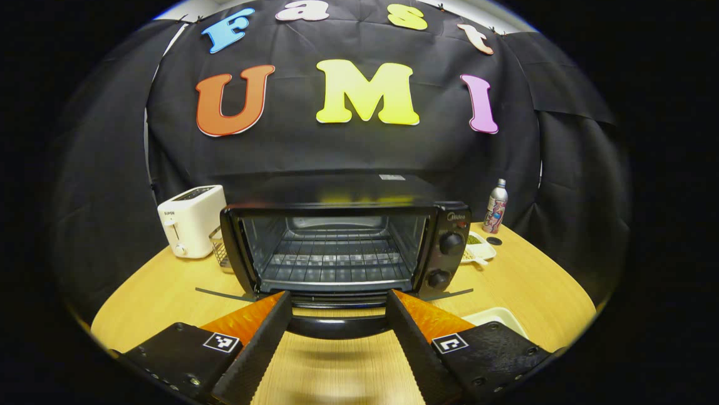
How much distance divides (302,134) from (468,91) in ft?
2.075

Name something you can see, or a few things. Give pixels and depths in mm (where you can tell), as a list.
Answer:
- wooden counter (527, 282)
- white toaster (191, 219): 307 mm
- black electric oven (345, 245): 381 mm

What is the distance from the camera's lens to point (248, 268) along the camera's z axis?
0.761ft

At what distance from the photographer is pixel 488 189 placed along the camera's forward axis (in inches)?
26.14

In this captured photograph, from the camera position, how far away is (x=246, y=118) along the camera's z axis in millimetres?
496

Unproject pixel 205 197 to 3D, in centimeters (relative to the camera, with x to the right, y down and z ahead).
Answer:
(-34.7, -1.7, 35.5)

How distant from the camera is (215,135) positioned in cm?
48.4

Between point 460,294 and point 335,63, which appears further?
point 335,63

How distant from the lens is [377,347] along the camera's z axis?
0.195m

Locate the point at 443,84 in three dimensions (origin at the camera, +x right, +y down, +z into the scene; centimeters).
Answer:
(31.0, -48.2, 55.5)

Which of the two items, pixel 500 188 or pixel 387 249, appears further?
pixel 500 188

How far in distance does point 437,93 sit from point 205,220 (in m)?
0.809

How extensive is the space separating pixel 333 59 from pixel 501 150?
707 millimetres

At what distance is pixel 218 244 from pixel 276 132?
0.399 meters

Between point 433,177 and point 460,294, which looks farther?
point 433,177

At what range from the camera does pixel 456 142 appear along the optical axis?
23.98 inches

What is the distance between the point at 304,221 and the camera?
42.6 centimetres

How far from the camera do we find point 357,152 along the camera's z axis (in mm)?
587
